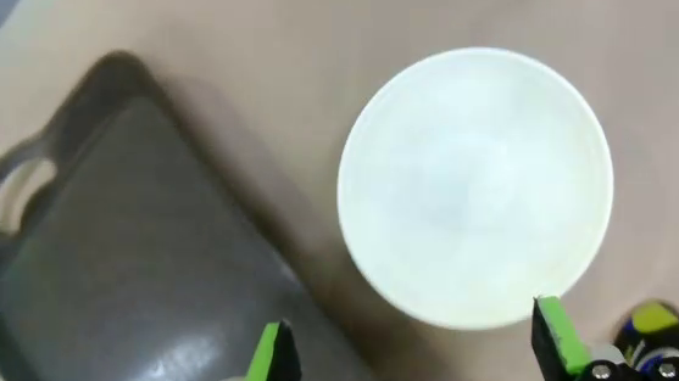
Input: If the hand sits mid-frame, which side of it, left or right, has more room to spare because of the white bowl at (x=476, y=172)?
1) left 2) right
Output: 1)
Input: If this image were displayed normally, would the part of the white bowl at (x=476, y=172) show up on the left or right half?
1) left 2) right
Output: 2)
